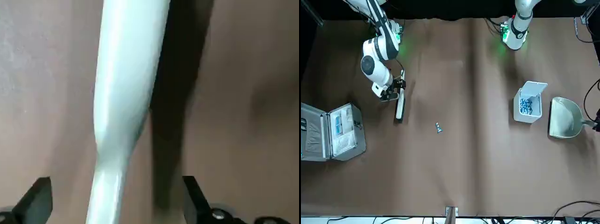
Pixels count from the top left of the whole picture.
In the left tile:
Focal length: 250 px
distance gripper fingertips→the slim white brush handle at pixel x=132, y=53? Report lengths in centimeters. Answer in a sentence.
The gap between the jaw tips and the slim white brush handle at pixel x=132, y=53 is about 7.9 cm.

